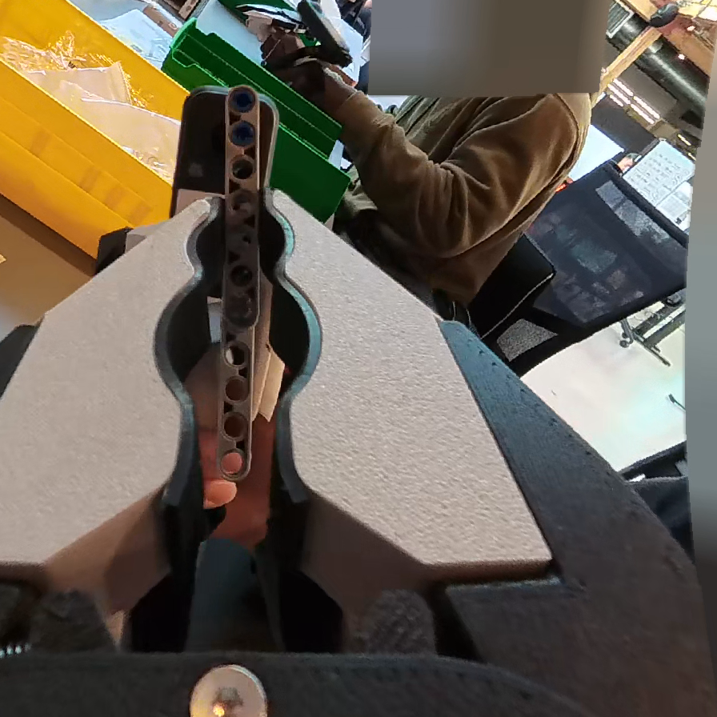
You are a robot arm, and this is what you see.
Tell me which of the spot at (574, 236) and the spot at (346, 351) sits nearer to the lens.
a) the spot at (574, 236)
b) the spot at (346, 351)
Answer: b)
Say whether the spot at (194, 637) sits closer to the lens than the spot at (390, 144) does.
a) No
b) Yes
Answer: b)
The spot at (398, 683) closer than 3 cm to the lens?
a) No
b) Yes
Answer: a)
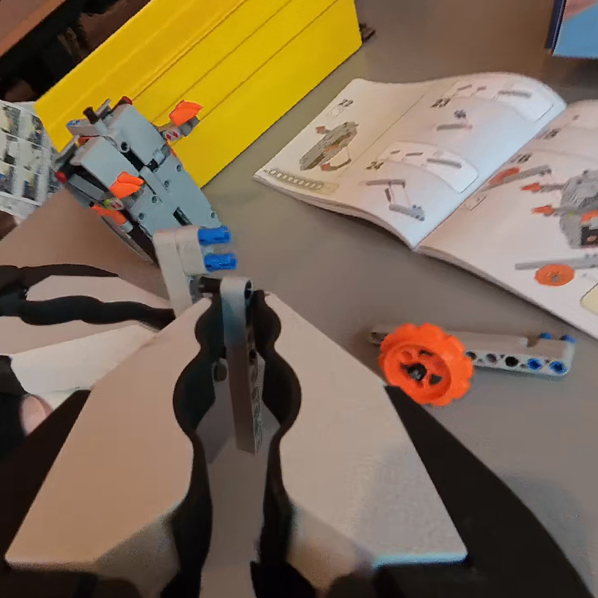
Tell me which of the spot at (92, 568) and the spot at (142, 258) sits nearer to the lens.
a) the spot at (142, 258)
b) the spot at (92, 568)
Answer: b)
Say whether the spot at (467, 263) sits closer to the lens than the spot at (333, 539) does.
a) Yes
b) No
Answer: b)
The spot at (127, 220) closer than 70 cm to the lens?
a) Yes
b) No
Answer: a)
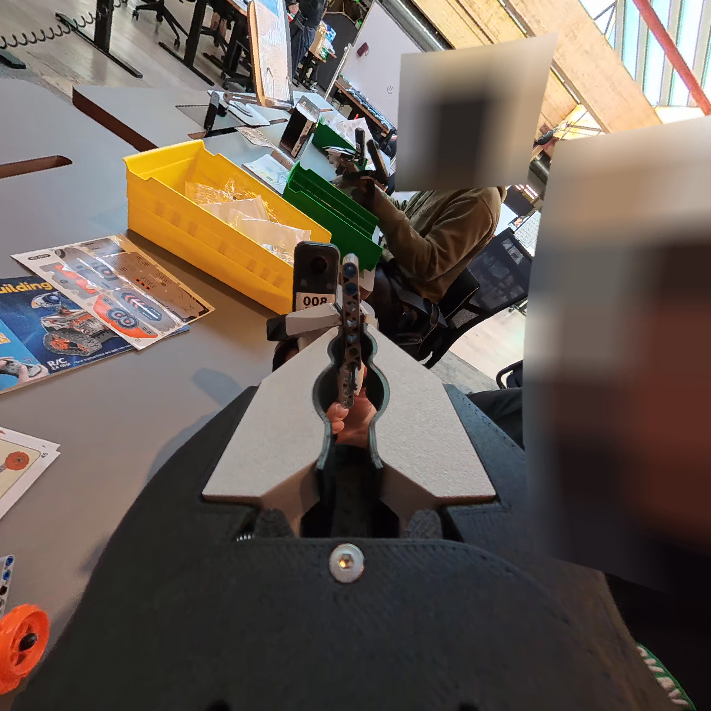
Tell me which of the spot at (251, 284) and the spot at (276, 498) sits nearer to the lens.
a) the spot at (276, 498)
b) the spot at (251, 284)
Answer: a)
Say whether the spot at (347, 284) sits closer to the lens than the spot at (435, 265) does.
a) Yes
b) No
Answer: a)
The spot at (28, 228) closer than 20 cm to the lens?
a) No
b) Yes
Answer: a)
